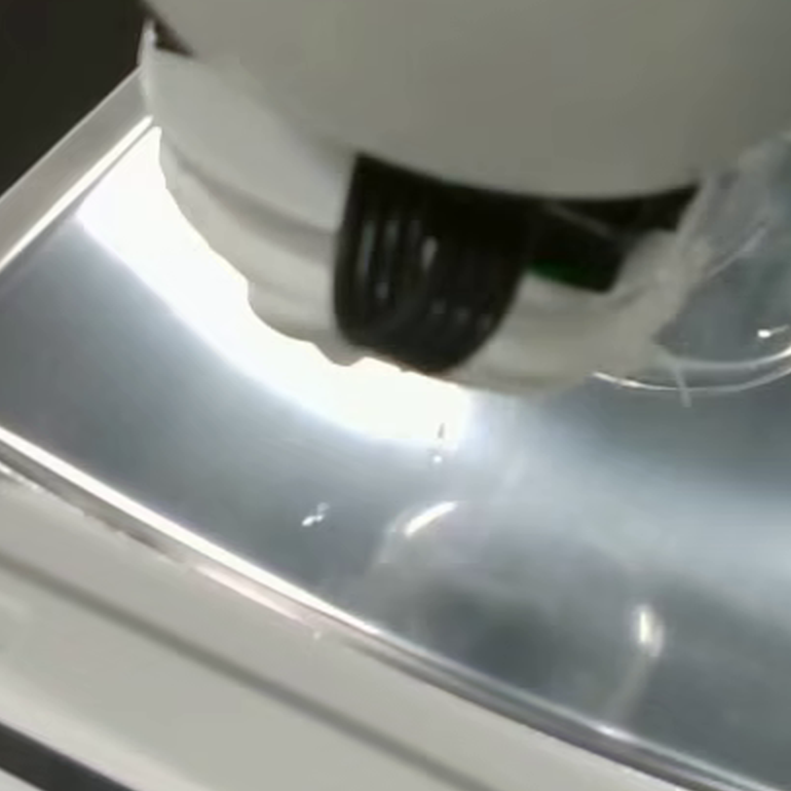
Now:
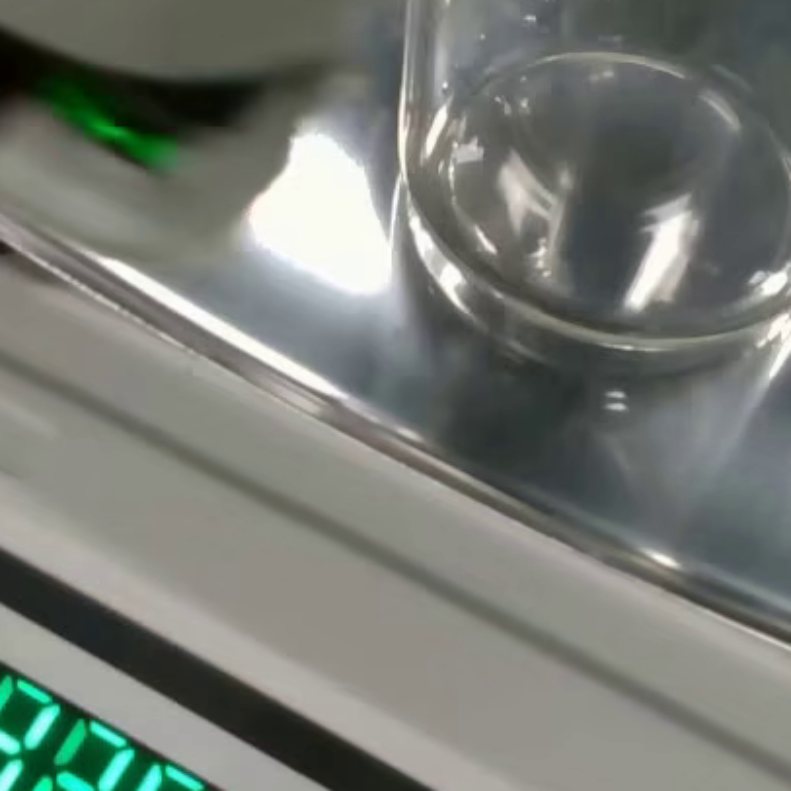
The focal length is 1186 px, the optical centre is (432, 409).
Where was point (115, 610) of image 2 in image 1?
[81, 762]
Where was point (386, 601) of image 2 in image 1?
[307, 742]
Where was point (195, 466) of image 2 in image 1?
[145, 635]
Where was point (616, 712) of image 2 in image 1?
out of view
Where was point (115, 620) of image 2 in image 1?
[81, 771]
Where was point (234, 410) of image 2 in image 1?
[176, 585]
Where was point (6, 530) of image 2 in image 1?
out of view
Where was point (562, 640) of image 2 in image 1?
[451, 768]
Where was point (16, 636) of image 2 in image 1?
out of view
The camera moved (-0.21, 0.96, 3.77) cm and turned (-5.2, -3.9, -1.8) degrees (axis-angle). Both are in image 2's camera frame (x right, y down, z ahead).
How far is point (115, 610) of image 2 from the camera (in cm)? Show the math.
In image 1: (81, 762)
Lens distortion: small
With the camera's turn undone = (81, 762) rotated by (5.2, 3.9, 1.8) degrees = (165, 633)
Shift in x = 165 - 115 = 50 px
Pixels from centre = 165 - 432 = -267 px
Depth = (focal length · move right - pixels from centre · move ahead) / shift = (1186 · (-0.21) - (-267) · 3.77) / 50 = (-249.06 - (-1006.59)) / 50 = 757.53 / 50 = 15.2 cm
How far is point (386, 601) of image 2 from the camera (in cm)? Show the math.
In image 1: (307, 742)
Lens distortion: small
With the camera's turn undone = (307, 742) rotated by (5.2, 3.9, 1.8) degrees = (382, 624)
Shift in y = 624 - 601 = 23 px
Pixels from centre = 624 - 409 = 215 px
Depth = (focal length · move down - pixels from centre · move ahead) / shift = (1186 · 0.96 - 215 · 3.77) / 23 = (1138.56 - 810.55) / 23 = 328.01 / 23 = 14.3 cm
